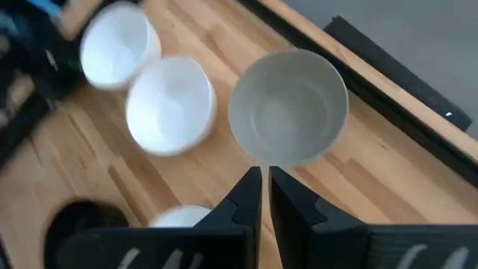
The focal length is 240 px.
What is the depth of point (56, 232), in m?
0.437
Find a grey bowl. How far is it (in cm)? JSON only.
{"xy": [289, 104], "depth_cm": 38.7}
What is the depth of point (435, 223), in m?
0.305
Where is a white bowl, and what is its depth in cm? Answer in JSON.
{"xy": [172, 97], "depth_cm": 45.2}
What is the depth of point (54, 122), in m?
0.559
